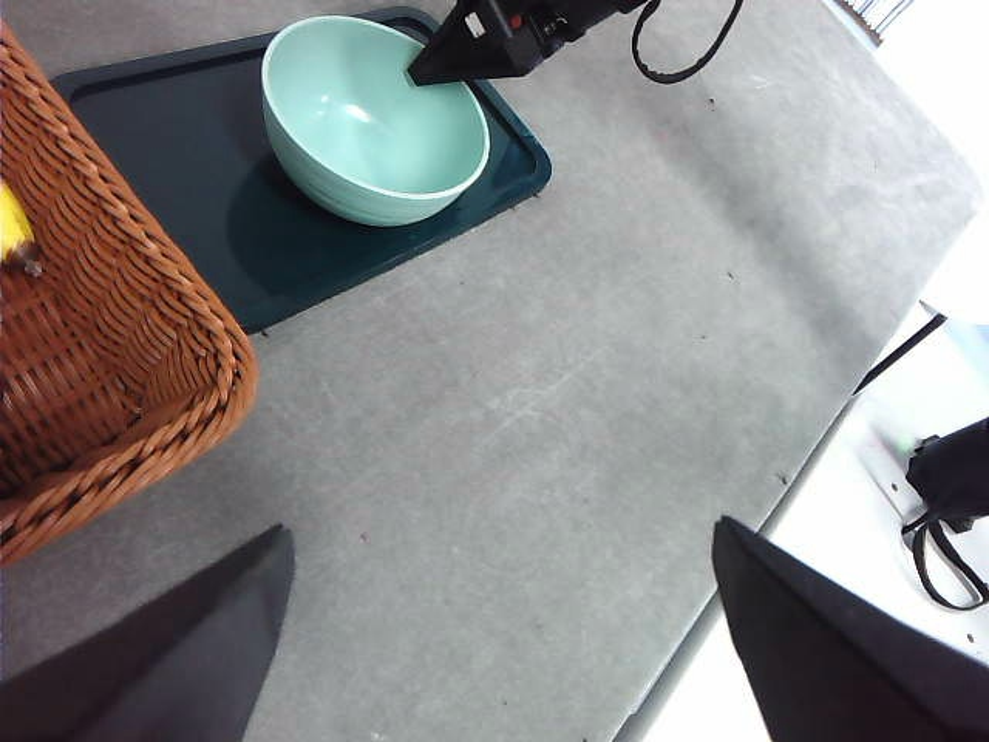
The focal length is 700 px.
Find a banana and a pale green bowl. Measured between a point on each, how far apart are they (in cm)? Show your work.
Banana: at (19, 248), depth ≈ 26.8 cm
Pale green bowl: at (382, 147), depth ≈ 42.5 cm
Offset in the image plane ≈ 14.1 cm
Depth offset = 42.5 - 26.8 = 15.7 cm
Total distance = √(offset in the image plane² + depth offset²) = √(14.1² + 15.7²) = 21.1 cm
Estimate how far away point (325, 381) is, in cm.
35.0
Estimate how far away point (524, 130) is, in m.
0.492
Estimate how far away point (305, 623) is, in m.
0.296
